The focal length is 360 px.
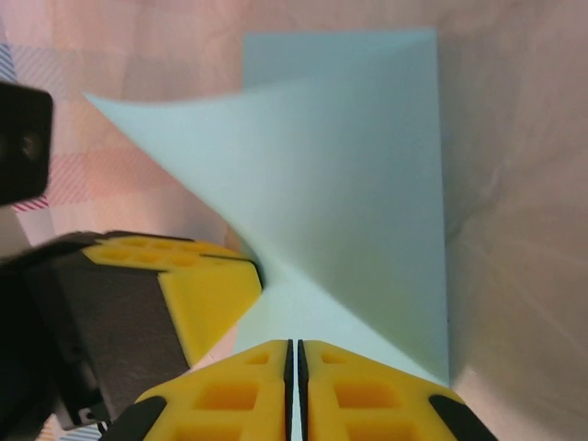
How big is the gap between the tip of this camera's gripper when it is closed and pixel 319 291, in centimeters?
3.3

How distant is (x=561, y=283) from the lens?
0.229 ft

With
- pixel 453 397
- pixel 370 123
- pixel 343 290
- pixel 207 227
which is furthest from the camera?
pixel 207 227

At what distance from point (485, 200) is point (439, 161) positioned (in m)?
0.013

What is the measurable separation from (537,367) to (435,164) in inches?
1.91

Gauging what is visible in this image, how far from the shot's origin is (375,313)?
10.7 centimetres

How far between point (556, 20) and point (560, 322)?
0.056 metres

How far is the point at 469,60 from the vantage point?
0.073 meters

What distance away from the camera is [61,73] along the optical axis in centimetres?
32.8

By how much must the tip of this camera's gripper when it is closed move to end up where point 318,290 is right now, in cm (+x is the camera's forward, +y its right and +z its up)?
(3.0, 0.8, 1.2)

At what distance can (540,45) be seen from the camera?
6.4 cm

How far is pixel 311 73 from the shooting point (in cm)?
10.4

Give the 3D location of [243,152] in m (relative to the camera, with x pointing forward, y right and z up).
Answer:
(0.140, -0.018, 0.027)

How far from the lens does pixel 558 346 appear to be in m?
0.073

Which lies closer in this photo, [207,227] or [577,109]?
[577,109]

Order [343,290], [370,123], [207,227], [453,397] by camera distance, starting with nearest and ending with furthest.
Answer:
1. [453,397]
2. [370,123]
3. [343,290]
4. [207,227]

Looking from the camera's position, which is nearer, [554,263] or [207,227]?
[554,263]

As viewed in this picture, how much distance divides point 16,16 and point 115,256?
475mm

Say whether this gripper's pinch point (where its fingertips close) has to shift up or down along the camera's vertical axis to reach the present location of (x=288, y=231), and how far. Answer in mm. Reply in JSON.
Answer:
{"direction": "up", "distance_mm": 32}

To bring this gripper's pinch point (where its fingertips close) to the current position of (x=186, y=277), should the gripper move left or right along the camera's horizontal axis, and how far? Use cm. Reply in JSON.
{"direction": "left", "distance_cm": 3.6}

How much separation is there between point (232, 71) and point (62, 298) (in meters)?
0.099

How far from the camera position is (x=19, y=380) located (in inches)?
4.58

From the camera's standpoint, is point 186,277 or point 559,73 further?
point 186,277

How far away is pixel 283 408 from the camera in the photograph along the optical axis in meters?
0.061

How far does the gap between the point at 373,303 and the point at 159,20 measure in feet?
0.518

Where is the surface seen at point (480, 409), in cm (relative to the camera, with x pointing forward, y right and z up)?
(8.9, 4.7, -4.6)

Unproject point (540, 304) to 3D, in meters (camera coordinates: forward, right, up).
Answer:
(0.073, 0.051, -0.017)
